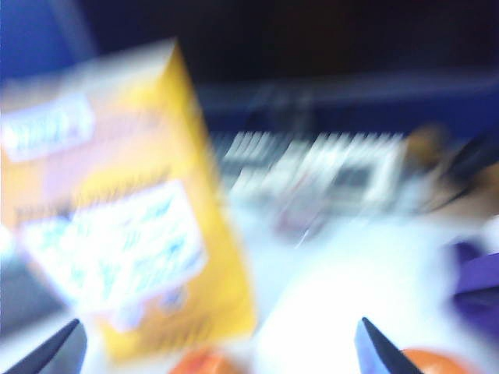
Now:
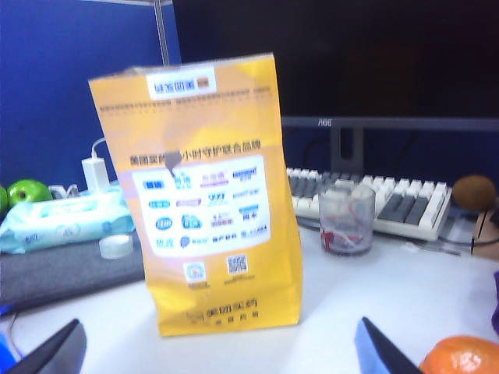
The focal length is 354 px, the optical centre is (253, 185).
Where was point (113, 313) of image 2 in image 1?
hidden
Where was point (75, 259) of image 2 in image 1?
[13, 288]
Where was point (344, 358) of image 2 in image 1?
[303, 364]
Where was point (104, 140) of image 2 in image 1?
hidden
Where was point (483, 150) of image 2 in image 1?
[431, 100]
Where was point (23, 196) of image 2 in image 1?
out of view
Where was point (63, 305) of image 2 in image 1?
[8, 345]
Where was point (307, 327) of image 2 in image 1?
[265, 333]
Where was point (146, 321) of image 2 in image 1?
[96, 352]
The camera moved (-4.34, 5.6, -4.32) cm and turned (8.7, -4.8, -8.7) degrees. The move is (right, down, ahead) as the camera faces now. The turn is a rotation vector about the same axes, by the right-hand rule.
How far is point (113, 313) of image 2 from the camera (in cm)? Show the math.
Same point in image 1: hidden, so can't triangulate
Depth by eye ≈ 43.2 cm
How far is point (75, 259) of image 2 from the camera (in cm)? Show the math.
Same point in image 1: (13, 288)
Lens distortion: small
Corrected for the turn = (13, 288) rotated by (-8.7, 4.8, 8.7) degrees = (27, 306)
Parallax in x = 27 − 75 = -48 px
Pixels from centre = 27 − 253 = -226 px
Depth = (focal length × move right − pixels from centre × move ahead) / parallax = (354 × (-4.34) − (-226) × (-4.32)) / (-48) = (-1536.36 − 976.32) / (-48) = -2512.68 / (-48) = 52.3 cm
